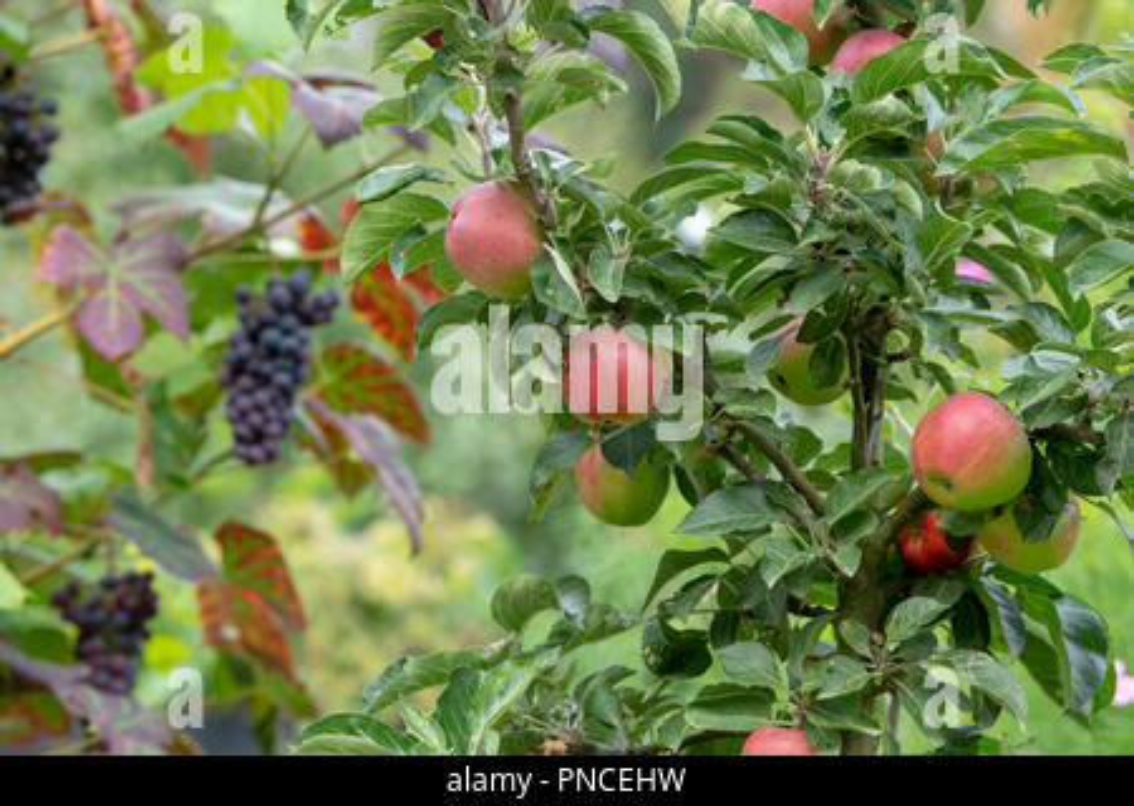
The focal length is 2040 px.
* **distance from camera to the red apple seen at (971, 454):** 104.7 centimetres
* **the apple leaf seen at (1026, 144) to the surface at (263, 562) straight line:** 93.2 centimetres
* **the apple leaf seen at (1026, 144) vs the grape cluster seen at (270, 361) nearer:** The apple leaf
* **nearer of the surface at (263, 562) and the surface at (973, 489):** The surface at (973, 489)
* **the surface at (825, 222) depth value:** 107.4 centimetres
* **measured distance the red apple seen at (971, 454) to the grape cluster seen at (270, 361):** 78.2 centimetres
* **the surface at (681, 374) depth estimate:** 111.2 centimetres
